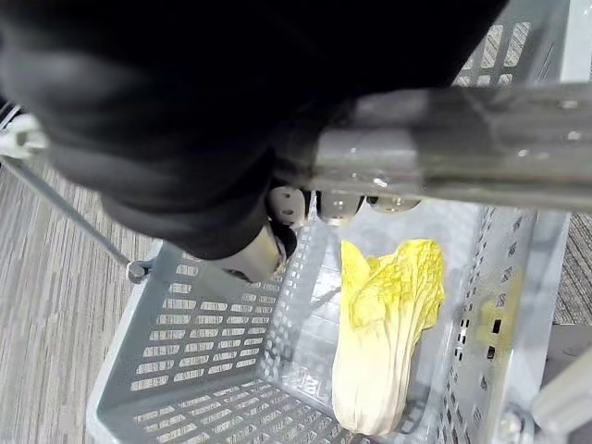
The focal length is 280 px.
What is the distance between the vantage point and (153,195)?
0.059m

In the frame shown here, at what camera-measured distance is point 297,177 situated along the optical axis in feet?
0.243

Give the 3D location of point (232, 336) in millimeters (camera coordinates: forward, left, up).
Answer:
(324, 65, -119)

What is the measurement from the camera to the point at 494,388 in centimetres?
12.4

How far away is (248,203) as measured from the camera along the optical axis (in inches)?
2.74

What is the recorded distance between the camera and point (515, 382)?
10.4cm

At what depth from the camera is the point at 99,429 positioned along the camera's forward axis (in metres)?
0.204

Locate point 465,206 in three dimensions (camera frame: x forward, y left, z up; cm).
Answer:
(31.4, -19.9, 3.0)

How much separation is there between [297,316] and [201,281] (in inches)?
5.91

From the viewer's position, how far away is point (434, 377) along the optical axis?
28.0cm

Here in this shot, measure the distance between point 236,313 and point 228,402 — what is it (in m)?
0.089

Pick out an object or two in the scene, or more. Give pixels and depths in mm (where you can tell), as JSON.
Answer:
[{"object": "napa cabbage", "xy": [385, 333]}, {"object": "basket handle", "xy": [444, 140], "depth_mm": 53}]

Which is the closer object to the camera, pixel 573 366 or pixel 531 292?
pixel 573 366

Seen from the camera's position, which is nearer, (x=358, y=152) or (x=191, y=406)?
(x=358, y=152)

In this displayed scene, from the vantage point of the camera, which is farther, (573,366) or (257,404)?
(257,404)

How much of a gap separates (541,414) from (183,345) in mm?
258

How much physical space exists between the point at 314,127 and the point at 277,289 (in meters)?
0.331

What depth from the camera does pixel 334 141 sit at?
0.209 feet
